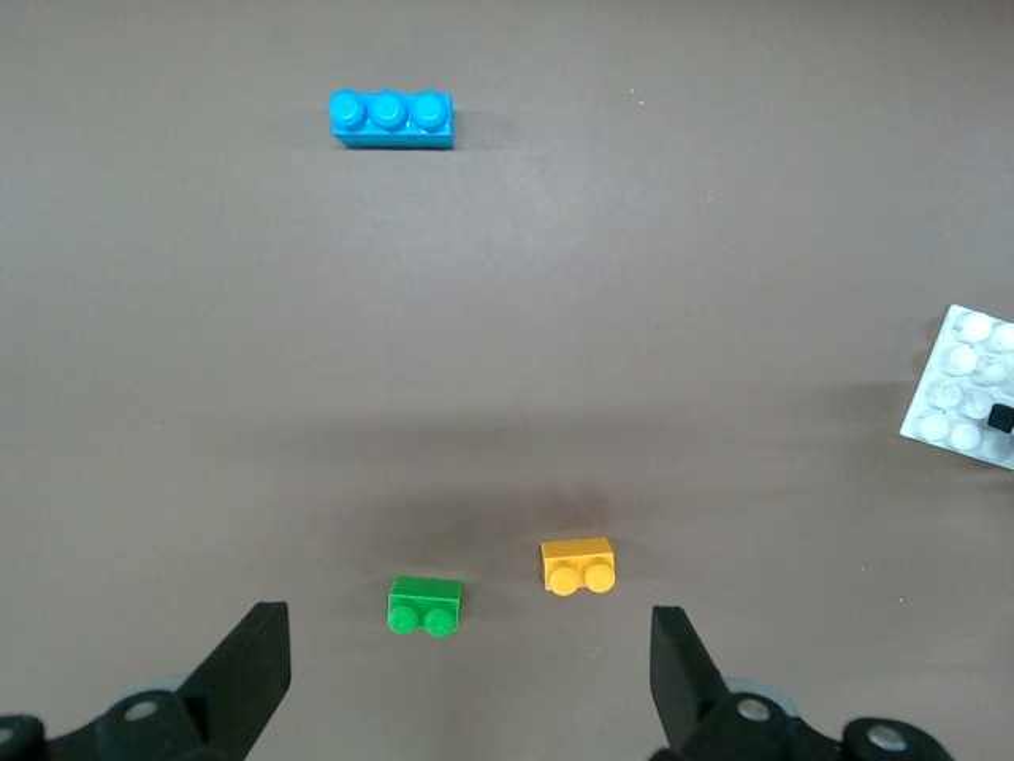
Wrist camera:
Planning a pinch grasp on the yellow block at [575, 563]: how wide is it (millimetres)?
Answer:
approximately 44 mm
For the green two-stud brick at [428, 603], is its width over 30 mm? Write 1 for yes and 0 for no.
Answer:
1
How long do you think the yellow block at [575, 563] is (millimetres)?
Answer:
approximately 62 mm
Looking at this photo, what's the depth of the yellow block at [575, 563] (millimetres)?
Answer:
approximately 543 mm
